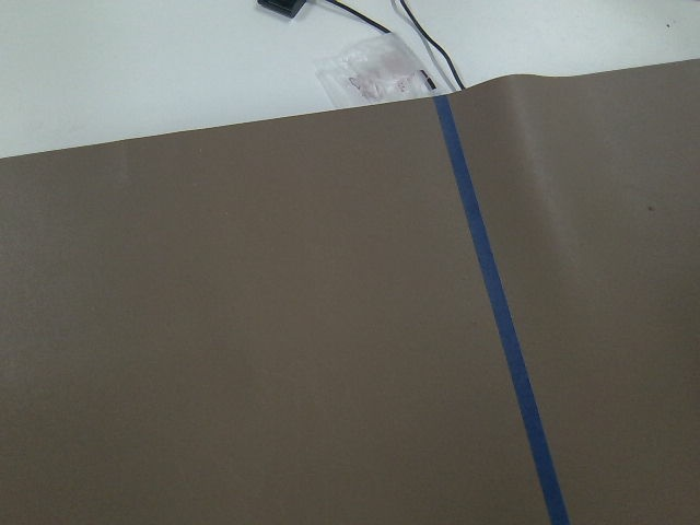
Quick sanity check: the surface at (x=683, y=301) more than 65 centimetres out from the camera? True or false?
Answer:
false
Quick sanity check: the surface at (x=391, y=411) more than 17 centimetres out from the camera? True or false?
Answer:
true
Quick sanity check: the surface at (x=108, y=423) more than 13 centimetres out from the camera? True or false?
Answer:
true
Quick sanity check: the surface at (x=578, y=318) more than 60 centimetres out from the camera? True or false?
Answer:
false
